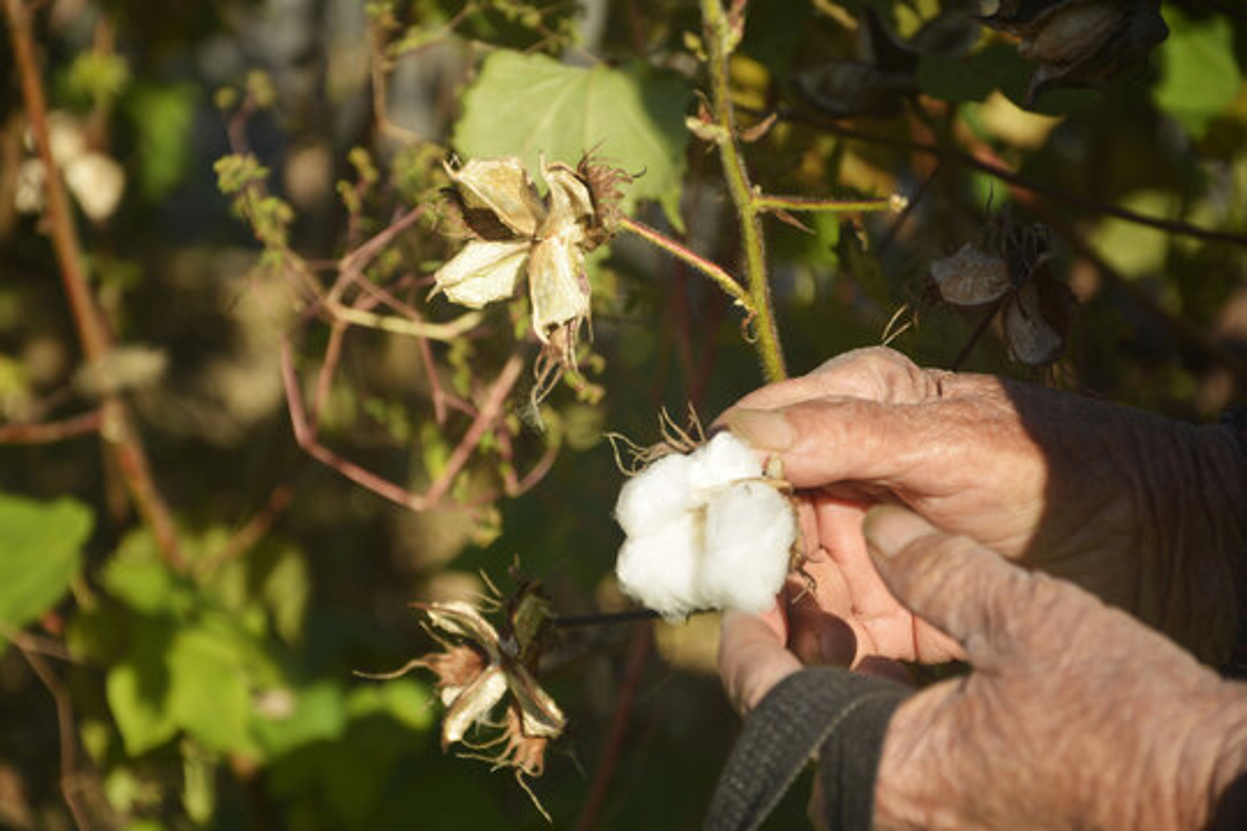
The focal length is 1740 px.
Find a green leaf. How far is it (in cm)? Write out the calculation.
Pixel: (580, 118)
Endpoints: (465, 98), (687, 141)
Apparent size = √((687 - 465)² + (141 - 98)²) = 226 px
True size ≈ 8.3 cm
Depth = focal length × true size / apparent size = 1740 × 8.3 / 226 = 63.9 cm
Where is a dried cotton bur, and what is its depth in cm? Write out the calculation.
Pixel: (529, 243)
Endpoints: (518, 158), (541, 384)
Apparent size = √((541 - 518)² + (384 - 158)²) = 227 px
True size ≈ 6.5 cm
Depth = focal length × true size / apparent size = 1740 × 6.5 / 227 = 49.8 cm
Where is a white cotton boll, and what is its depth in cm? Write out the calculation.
Pixel: (705, 532)
Endpoints: (617, 573), (781, 495)
Apparent size = √((781 - 617)² + (573 - 495)²) = 182 px
True size ≈ 5.1 cm
Depth = focal length × true size / apparent size = 1740 × 5.1 / 182 = 48.8 cm
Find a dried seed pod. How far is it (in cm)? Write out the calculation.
Pixel: (1012, 287)
Endpoints: (975, 245), (1063, 347)
Apparent size = √((1063 - 975)² + (347 - 245)²) = 135 px
True size ≈ 4.4 cm
Depth = focal length × true size / apparent size = 1740 × 4.4 / 135 = 56.7 cm
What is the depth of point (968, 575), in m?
0.482
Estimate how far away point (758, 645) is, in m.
0.504
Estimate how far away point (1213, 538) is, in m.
0.573
